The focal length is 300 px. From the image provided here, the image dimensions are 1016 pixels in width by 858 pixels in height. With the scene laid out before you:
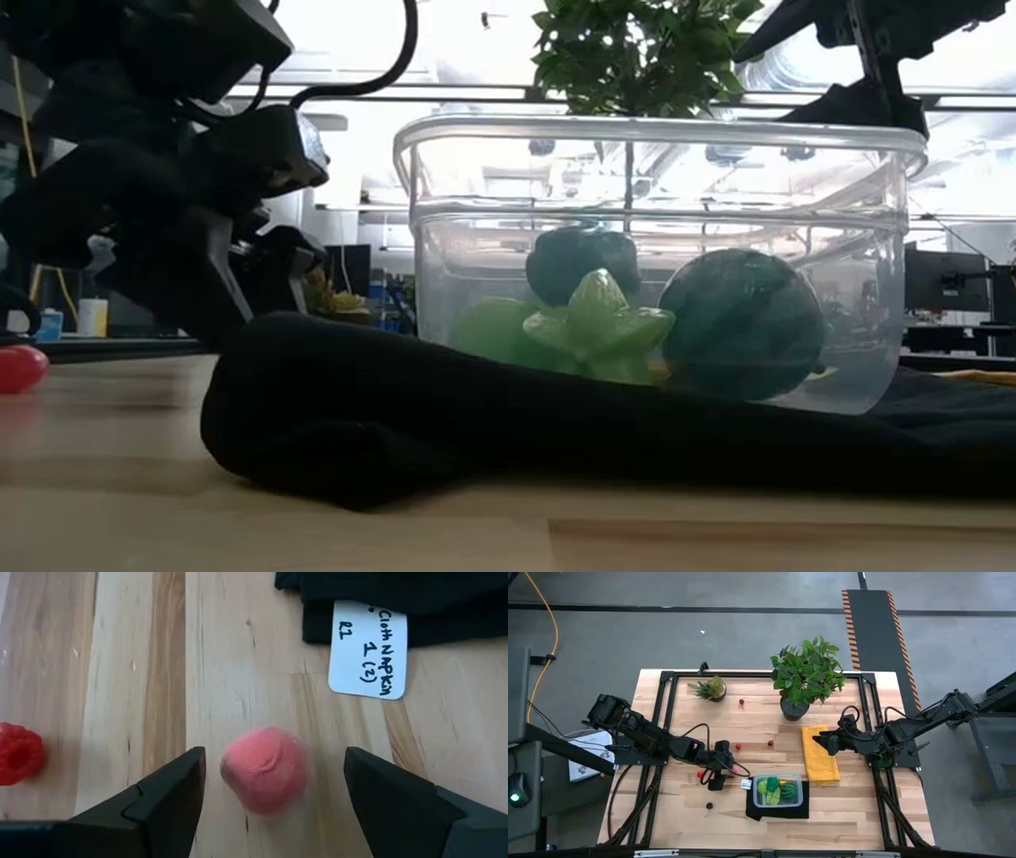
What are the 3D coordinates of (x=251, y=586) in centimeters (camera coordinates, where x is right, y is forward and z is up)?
(-0.2, 15.5, 6.7)

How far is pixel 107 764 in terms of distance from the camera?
126 millimetres

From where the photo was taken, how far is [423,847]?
0.07 meters

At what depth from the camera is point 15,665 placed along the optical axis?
137 mm

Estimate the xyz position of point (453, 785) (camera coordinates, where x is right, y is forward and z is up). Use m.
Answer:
(0.087, 0.129, -0.031)

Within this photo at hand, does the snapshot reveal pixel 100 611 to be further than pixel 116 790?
Yes

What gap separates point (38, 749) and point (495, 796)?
0.19 m

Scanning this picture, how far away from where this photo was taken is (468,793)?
12.8cm

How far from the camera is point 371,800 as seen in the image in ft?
0.29

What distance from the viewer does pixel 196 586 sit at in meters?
0.15

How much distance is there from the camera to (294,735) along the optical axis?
0.13 m

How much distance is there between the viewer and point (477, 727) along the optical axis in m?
0.14

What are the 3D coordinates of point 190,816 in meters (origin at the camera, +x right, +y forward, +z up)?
(-0.018, 0.086, -0.029)

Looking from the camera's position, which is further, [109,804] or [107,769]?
[107,769]

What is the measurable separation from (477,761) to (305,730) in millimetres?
79

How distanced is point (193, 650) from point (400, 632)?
100 millimetres

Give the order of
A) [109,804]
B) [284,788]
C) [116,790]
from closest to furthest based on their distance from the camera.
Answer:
1. [109,804]
2. [284,788]
3. [116,790]

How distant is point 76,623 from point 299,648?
0.11m

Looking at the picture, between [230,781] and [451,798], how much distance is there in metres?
0.07

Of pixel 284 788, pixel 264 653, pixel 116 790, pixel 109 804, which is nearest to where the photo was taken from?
pixel 109 804

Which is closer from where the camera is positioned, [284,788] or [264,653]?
[284,788]

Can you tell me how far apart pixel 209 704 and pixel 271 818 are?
0.06m

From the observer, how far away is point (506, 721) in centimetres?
13.7
